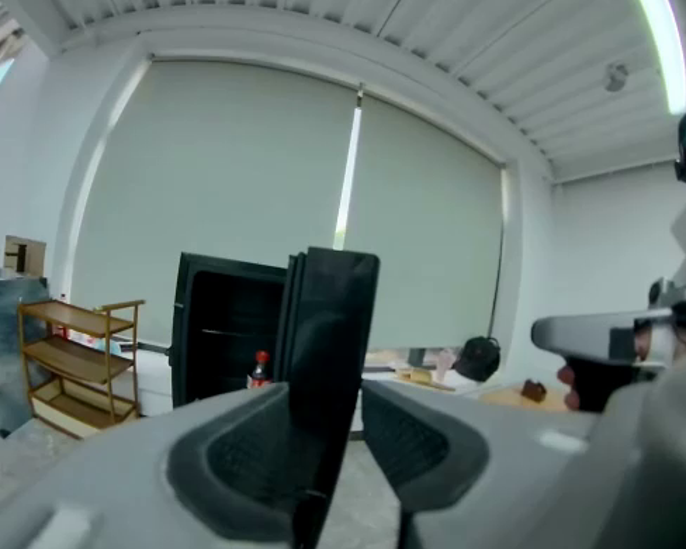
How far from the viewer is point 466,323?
1.710 metres

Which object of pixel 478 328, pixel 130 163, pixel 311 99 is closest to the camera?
pixel 130 163

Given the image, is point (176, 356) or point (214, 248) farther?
point (214, 248)

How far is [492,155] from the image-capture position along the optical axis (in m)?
1.762

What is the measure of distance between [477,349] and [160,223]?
2363 mm

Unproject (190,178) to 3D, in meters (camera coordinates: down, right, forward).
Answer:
(-0.573, -0.867, 0.984)

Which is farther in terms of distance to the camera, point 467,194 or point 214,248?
point 467,194

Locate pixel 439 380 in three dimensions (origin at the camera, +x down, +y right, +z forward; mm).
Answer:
(754, 707, 1387)

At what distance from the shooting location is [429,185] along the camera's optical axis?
1.528 m

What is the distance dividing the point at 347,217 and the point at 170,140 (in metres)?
1.223

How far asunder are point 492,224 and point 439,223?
721 mm

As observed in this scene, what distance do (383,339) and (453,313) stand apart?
0.675 m

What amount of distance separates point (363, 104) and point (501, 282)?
194.7 cm

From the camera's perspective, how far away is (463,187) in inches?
65.26

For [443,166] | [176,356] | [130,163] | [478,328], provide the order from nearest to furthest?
[176,356]
[130,163]
[443,166]
[478,328]

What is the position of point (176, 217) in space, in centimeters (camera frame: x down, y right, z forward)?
(-33.5, -93.4, 96.8)

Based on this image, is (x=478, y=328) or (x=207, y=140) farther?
(x=478, y=328)

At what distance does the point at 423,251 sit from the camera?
1.518 m

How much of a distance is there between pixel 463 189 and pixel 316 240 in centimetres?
135.1

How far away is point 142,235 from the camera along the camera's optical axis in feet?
2.936

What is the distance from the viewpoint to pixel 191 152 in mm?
975

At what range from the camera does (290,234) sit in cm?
121.1

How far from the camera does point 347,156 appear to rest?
1.317 meters
